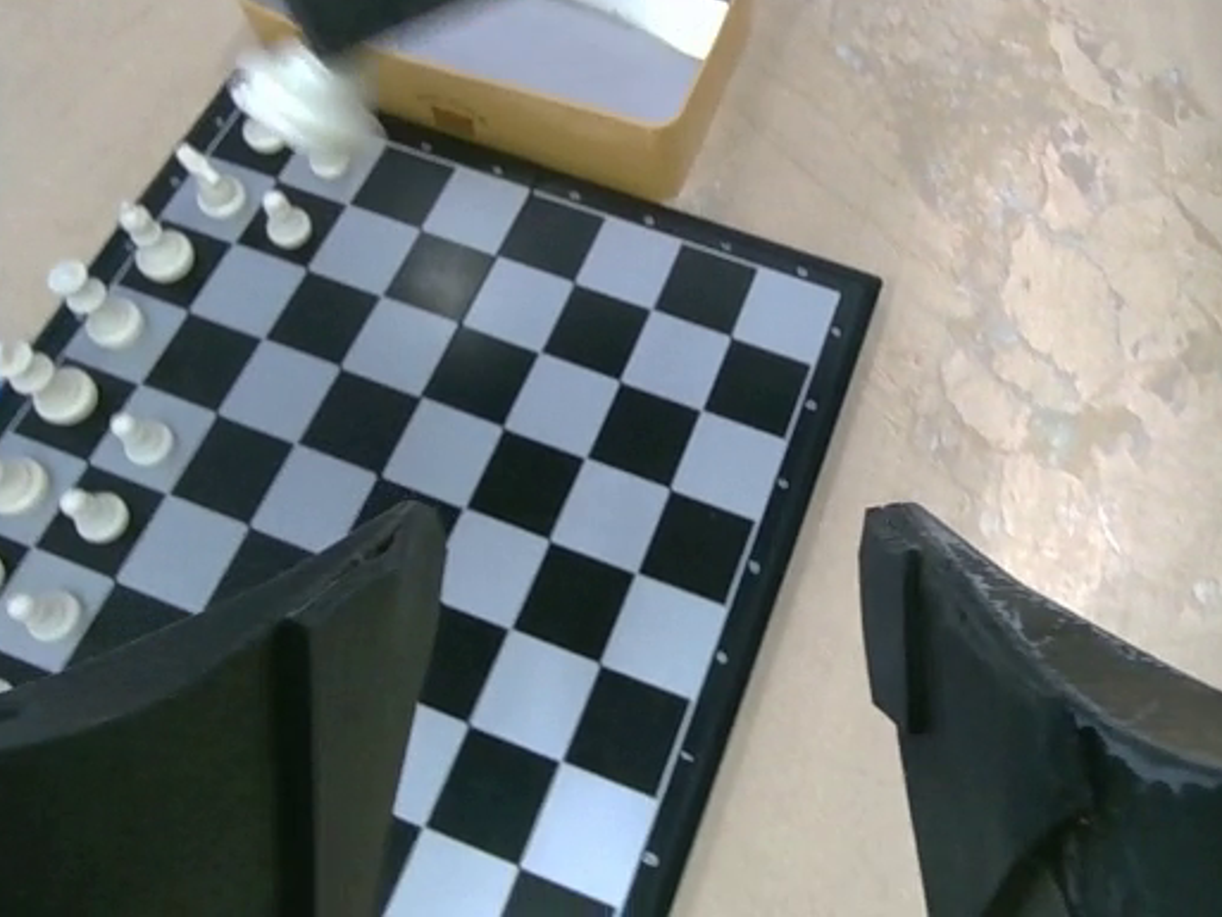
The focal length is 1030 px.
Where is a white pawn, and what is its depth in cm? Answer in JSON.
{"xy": [165, 256], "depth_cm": 37.8}
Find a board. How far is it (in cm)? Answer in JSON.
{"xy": [530, 356], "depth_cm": 37.5}
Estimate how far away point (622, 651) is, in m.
0.33
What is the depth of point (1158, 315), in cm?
41.4
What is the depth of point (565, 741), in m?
0.32
